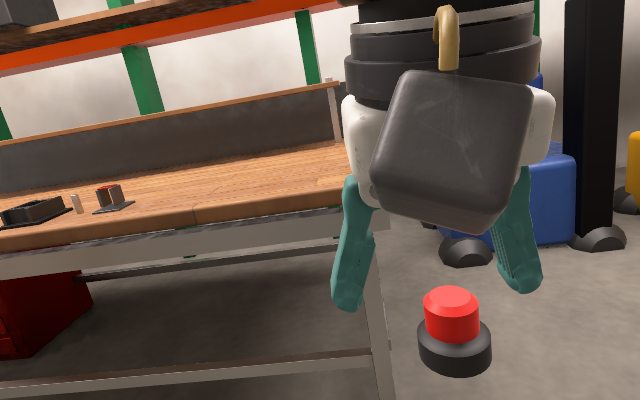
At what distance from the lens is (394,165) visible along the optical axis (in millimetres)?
63

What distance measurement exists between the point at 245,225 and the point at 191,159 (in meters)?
1.27

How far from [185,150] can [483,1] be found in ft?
7.29

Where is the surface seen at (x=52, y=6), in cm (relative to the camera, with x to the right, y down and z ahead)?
(-195.5, -141.4, 266.3)

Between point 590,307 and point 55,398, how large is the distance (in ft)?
8.25

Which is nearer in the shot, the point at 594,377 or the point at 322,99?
the point at 594,377

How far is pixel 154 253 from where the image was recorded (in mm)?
1110

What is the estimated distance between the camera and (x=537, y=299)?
1.79 meters

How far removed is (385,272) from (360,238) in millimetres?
2218

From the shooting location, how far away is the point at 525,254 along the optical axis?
0.17 m

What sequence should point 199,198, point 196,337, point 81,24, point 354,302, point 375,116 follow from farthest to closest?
point 81,24 > point 196,337 > point 199,198 > point 354,302 > point 375,116

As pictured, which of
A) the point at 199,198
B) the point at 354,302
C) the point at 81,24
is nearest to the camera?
the point at 354,302

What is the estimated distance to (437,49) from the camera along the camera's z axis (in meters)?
0.11

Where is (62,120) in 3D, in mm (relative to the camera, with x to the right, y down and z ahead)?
(-2632, -813, 3725)

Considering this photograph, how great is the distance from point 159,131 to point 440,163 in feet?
7.59

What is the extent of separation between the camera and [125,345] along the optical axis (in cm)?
201.9

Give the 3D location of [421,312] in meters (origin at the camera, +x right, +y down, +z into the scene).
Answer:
(0.516, 0.572, 1.852)

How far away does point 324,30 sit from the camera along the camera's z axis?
10.840 ft

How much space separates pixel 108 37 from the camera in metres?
2.57

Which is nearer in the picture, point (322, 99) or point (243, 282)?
point (322, 99)

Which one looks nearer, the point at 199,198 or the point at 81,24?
the point at 199,198

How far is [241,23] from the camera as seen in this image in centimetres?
255.8

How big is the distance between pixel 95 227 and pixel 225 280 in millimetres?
1534
